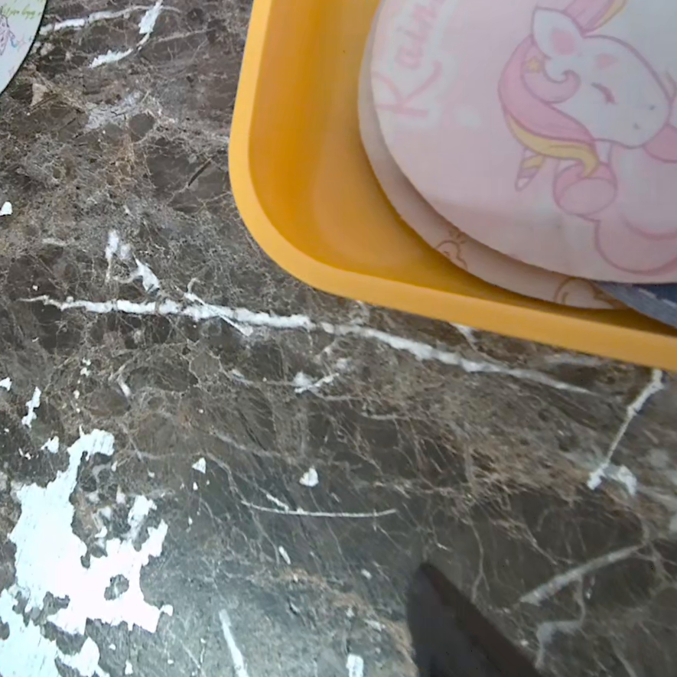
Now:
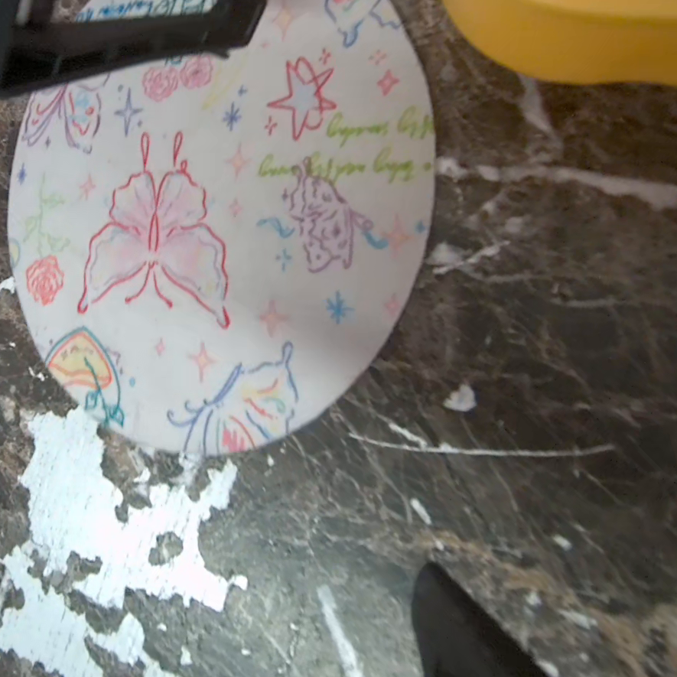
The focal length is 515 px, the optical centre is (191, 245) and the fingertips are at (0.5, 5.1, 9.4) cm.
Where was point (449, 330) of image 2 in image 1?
[303, 431]
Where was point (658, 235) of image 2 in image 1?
[419, 375]
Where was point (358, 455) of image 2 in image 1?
[247, 516]
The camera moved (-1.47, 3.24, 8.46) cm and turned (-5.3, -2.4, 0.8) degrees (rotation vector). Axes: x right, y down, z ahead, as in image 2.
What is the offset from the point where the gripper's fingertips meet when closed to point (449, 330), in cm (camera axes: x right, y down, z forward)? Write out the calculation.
In image 1: (303, 431)
Lens distortion: small
Corrected for the turn = (303, 431) rotated by (5.3, 2.4, -0.8) degrees = (325, 379)
Parallax in x = 325 - 449 = -124 px
Pixels from centre = 325 - 191 = 134 px
Depth = (focal length * move right - pixels from centre * move ahead) / parallax = (515 * (-1.47) - 134 * 8.46) / (-124) = (-757.05 - 1133.64) / (-124) = -1890.69 / (-124) = 15.2 cm
Right of the camera: about 7.6 cm
Down from the camera: about 2.3 cm
From the fingertips = (right, down, depth) - fingertips = (7.6, 2.3, 15.2) - (0.5, 5.1, 9.4) = (7.1, -2.8, 5.8) cm
Between the fingers? no
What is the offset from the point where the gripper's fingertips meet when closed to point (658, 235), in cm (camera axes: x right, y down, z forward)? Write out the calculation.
In image 1: (419, 375)
Lens distortion: small
Corrected for the turn = (419, 375) rotated by (5.3, 2.4, -0.8) degrees = (442, 324)
Parallax in x = 442 - 658 = -216 px
Pixels from centre = 442 - 191 = 251 px
Depth = (focal length * move right - pixels from centre * move ahead) / parallax = (515 * (-1.47) - 251 * 8.46) / (-216) = (-757.05 - 2123.46) / (-216) = -2880.51 / (-216) = 13.3 cm
Right of the camera = (x - centre x) * depth / focal length = (658 - 191) * 13.3 / 515 = 12.1 cm
Down from the camera = (y - centre y) * depth / focal length = (235 - 245) * 13.3 / 515 = -0.3 cm
From the fingertips = (right, down, depth) - fingertips = (12.1, -0.3, 13.3) - (0.5, 5.1, 9.4) = (11.6, -5.4, 3.9) cm
Between the fingers? no
